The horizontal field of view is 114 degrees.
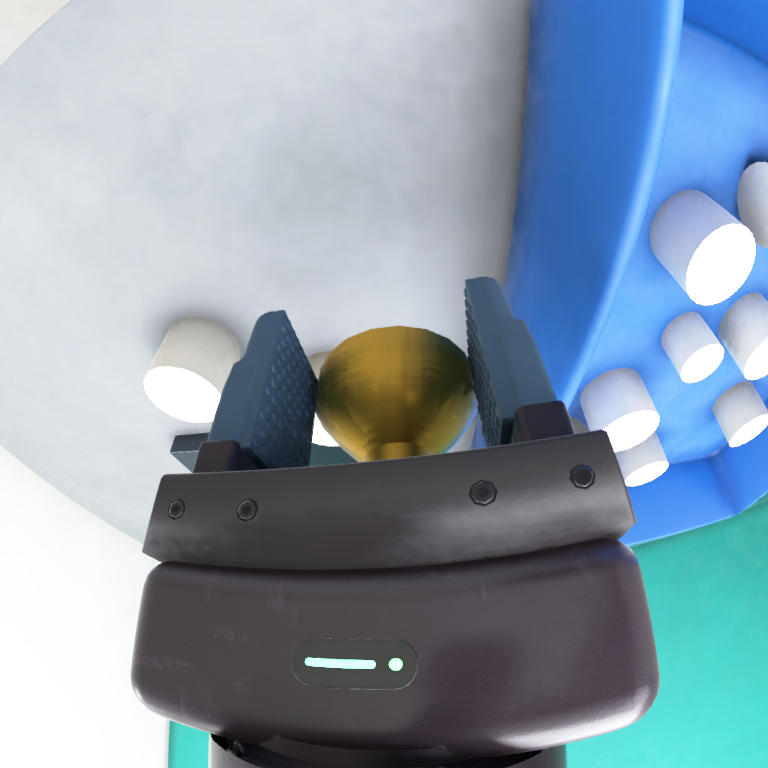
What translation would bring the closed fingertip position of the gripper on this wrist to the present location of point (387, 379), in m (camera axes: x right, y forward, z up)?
(0.001, -0.012, -0.015)

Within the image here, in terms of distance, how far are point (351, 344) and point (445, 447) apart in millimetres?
47

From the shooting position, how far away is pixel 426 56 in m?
0.146

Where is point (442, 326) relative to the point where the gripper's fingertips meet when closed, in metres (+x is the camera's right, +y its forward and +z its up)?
(0.045, 0.159, 0.028)

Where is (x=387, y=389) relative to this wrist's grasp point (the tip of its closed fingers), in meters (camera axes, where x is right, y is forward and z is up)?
(0.001, -0.013, -0.018)

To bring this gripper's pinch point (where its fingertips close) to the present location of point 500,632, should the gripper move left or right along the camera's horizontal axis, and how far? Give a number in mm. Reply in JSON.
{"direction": "right", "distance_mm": 17}

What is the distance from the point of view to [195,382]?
0.254 meters

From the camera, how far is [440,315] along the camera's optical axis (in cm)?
28.1

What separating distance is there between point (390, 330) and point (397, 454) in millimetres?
40

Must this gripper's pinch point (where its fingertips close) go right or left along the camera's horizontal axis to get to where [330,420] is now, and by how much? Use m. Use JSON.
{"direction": "left", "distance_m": 0.018}

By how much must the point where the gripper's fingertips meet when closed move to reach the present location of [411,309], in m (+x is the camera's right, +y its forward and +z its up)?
(0.020, 0.146, 0.038)

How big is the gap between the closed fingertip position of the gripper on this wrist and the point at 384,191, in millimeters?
125

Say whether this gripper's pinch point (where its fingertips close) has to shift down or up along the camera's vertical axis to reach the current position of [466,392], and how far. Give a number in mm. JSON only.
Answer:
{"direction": "down", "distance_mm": 19}

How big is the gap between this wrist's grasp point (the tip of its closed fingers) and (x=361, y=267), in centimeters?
13.5

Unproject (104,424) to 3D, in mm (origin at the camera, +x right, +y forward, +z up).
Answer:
(-355, 398, -51)

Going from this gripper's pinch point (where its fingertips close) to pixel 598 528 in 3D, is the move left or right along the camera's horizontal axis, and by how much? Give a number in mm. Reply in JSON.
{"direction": "right", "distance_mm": 35}

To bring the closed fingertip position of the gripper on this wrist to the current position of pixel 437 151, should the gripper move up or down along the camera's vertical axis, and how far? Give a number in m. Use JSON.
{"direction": "up", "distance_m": 0.115}

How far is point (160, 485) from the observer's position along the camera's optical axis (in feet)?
0.244

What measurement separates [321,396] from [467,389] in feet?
0.163

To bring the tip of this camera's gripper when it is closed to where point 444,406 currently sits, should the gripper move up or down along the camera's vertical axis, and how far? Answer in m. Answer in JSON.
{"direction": "down", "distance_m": 0.023}
